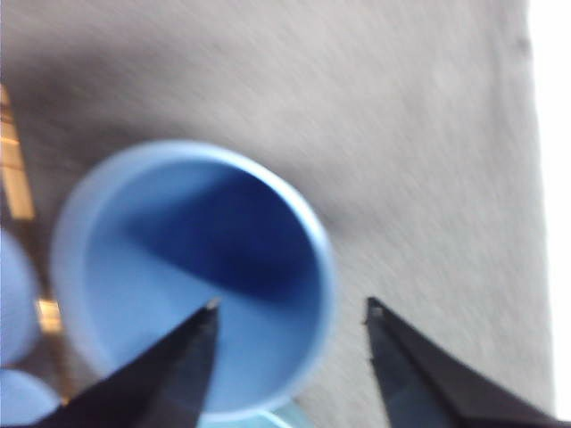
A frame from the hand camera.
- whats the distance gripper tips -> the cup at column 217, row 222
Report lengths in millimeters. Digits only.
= 115
